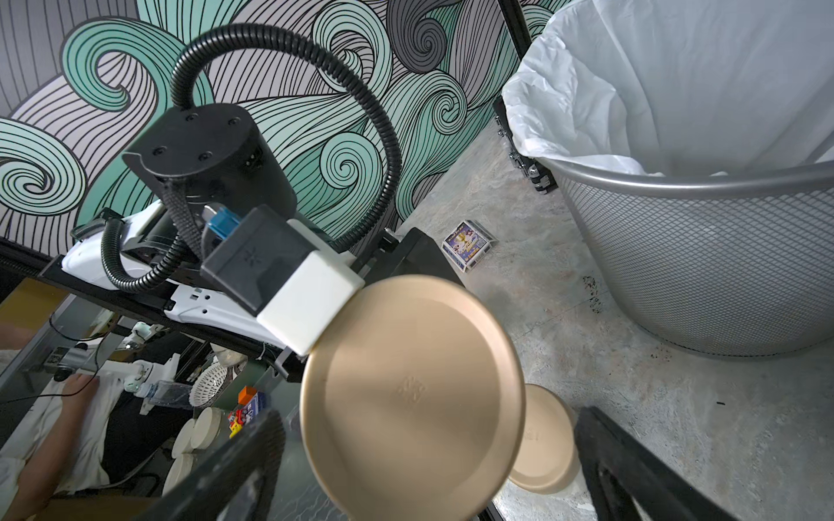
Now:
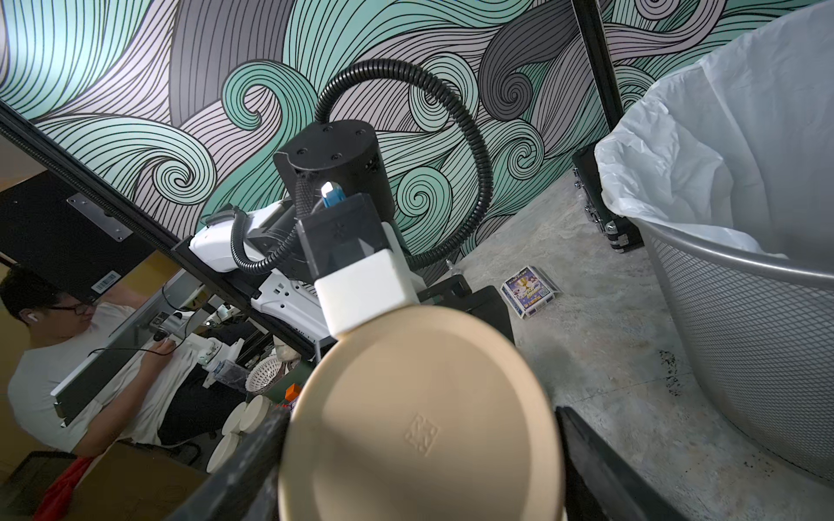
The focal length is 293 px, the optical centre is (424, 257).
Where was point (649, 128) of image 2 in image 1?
[549, 65]
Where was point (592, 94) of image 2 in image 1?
[505, 37]
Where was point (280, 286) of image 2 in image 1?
[198, 291]
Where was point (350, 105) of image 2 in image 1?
[243, 69]
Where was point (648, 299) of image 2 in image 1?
[569, 232]
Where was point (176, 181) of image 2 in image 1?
[27, 187]
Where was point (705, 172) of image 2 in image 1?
[602, 104]
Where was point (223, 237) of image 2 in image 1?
[97, 252]
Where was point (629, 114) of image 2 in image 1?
[531, 52]
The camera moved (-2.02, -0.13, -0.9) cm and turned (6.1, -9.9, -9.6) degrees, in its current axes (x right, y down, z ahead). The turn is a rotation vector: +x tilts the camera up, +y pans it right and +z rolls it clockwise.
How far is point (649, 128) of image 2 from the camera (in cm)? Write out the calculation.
In image 1: (549, 65)
Lens distortion: small, but non-square pixels can throw off triangulation
Depth ≈ 25.7 cm
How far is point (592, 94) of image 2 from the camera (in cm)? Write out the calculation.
In image 1: (505, 37)
Lens distortion: small, but non-square pixels can throw off triangulation
Depth ≈ 77.9 cm
